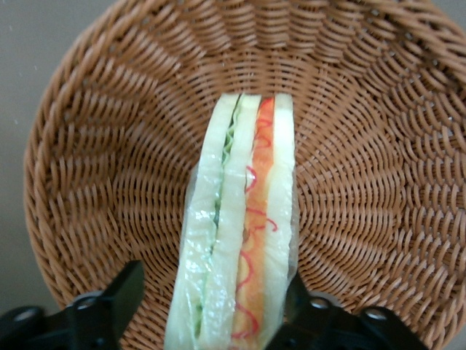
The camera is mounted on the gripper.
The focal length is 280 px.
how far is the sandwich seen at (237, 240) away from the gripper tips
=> approx 0.044 meters
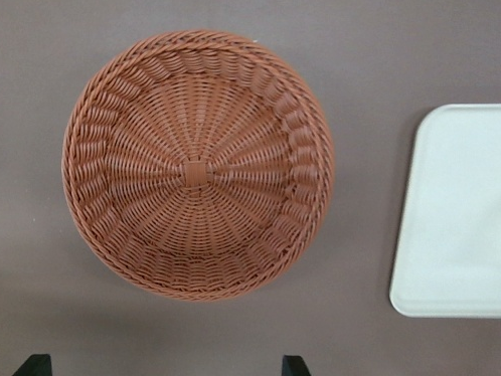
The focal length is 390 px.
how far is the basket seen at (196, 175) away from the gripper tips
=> approx 0.324 meters
